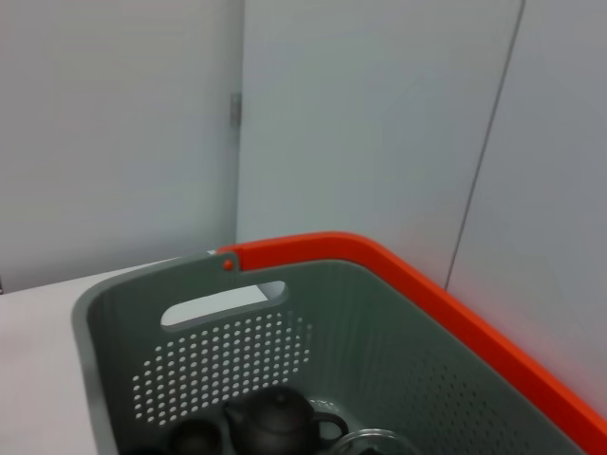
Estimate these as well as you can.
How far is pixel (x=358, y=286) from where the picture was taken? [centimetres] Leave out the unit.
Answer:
52
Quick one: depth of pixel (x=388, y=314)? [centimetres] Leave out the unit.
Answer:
50
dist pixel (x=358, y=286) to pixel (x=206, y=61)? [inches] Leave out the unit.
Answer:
14
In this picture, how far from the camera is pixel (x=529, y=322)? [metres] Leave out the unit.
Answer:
0.41
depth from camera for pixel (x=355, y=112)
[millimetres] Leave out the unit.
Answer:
536
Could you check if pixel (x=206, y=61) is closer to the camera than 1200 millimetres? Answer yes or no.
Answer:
Yes.
